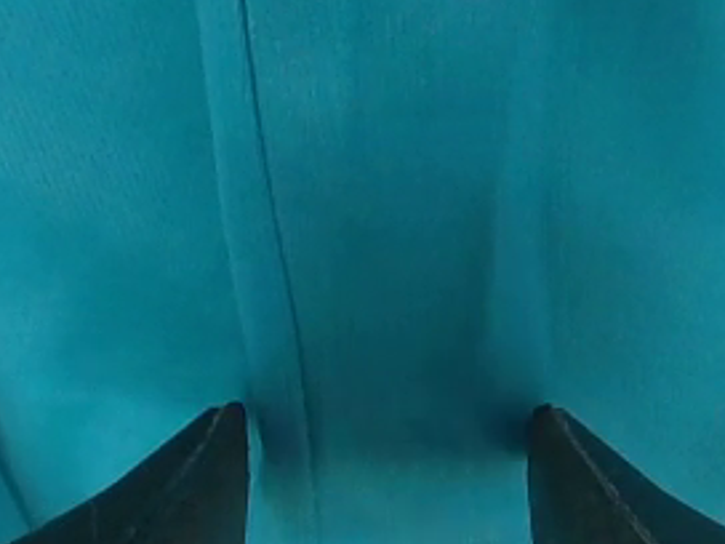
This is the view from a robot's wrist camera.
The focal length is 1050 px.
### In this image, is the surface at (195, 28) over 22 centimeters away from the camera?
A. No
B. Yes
A.

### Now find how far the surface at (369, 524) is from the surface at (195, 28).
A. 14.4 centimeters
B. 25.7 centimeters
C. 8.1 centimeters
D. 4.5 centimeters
C.

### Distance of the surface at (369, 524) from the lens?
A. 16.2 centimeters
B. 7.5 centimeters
A.

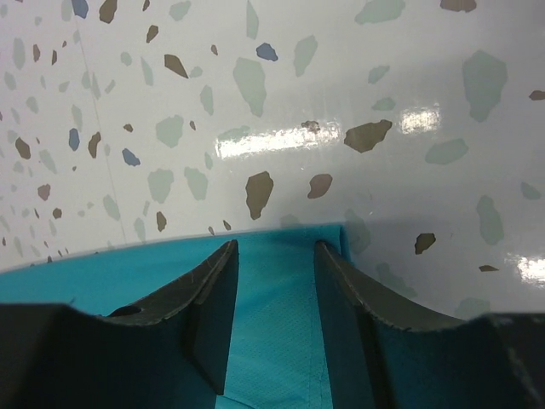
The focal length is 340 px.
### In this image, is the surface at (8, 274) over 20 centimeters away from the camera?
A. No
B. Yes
B.

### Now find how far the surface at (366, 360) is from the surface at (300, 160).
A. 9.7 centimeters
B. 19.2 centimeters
A.

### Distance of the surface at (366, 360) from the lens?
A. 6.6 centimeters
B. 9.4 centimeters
A.

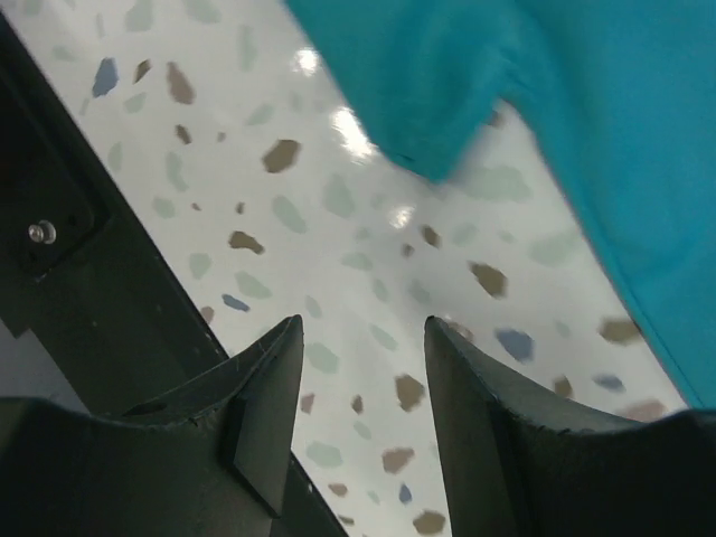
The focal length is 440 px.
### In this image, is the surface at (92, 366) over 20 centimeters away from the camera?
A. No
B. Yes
B.

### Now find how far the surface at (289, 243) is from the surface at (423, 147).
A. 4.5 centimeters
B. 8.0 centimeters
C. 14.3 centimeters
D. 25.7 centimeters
B.

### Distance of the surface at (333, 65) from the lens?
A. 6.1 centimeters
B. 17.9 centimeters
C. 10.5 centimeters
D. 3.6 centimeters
B.

